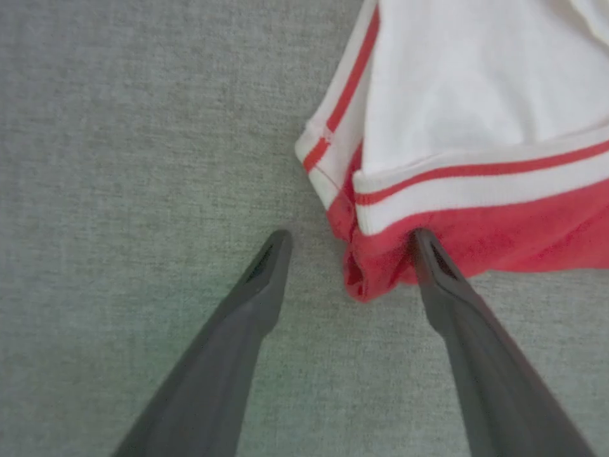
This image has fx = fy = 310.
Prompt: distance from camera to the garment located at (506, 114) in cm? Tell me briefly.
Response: 8.9 cm, roughly.

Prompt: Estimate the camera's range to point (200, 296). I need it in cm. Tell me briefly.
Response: Around 10.2 cm.

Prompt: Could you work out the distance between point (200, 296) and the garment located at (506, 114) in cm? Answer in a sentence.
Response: My estimate is 11.2 cm.

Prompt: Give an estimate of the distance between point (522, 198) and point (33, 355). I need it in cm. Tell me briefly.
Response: ~16.4 cm

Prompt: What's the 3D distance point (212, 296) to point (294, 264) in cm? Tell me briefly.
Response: Best guess: 2.7 cm.

